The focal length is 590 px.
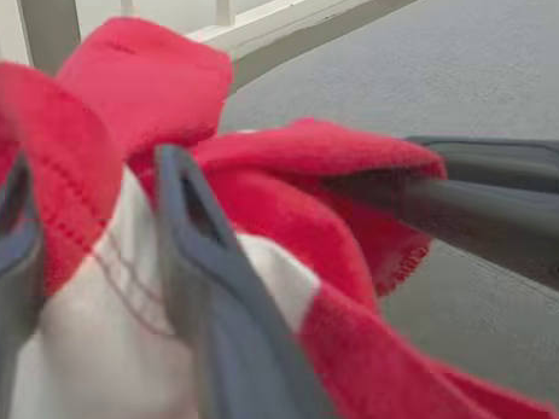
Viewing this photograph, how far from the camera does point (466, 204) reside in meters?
0.171

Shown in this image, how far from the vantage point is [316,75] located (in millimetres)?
652

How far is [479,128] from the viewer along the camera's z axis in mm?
565

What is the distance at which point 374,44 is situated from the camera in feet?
2.271

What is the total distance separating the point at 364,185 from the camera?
0.563 ft

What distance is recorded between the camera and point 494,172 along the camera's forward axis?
0.575 ft

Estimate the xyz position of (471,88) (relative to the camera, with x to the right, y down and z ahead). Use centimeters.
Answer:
(17.1, -11.4, 61.3)

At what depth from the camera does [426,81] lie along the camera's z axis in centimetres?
62.6

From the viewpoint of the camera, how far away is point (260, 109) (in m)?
0.619

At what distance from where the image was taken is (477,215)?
6.74 inches
